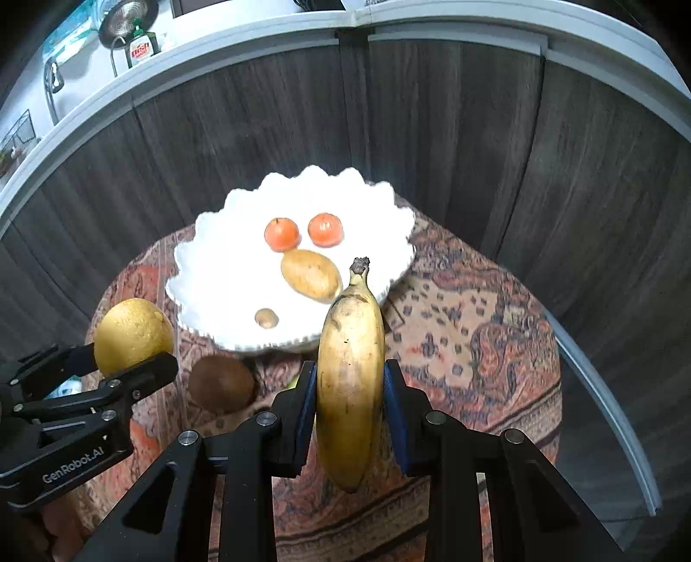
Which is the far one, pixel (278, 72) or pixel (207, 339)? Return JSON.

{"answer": "pixel (278, 72)"}

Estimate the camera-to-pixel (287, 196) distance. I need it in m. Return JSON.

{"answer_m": 0.367}

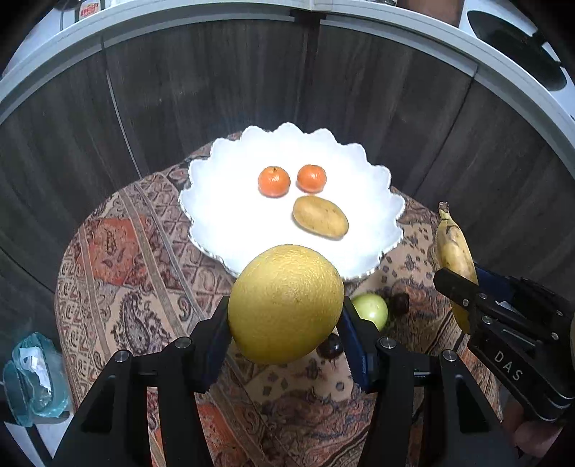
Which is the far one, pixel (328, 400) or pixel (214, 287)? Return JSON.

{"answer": "pixel (214, 287)"}

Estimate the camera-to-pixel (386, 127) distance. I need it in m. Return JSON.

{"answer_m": 0.379}

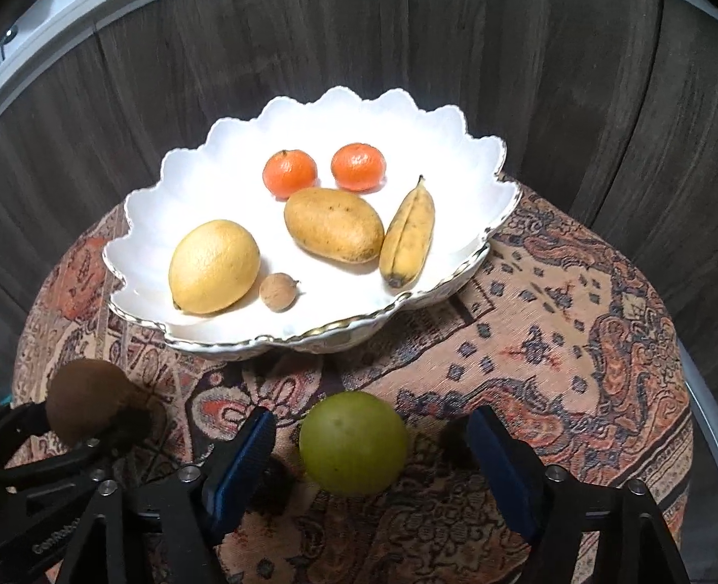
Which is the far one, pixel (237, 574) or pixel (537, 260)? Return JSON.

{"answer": "pixel (537, 260)"}

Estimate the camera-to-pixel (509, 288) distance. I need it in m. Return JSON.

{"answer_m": 0.182}

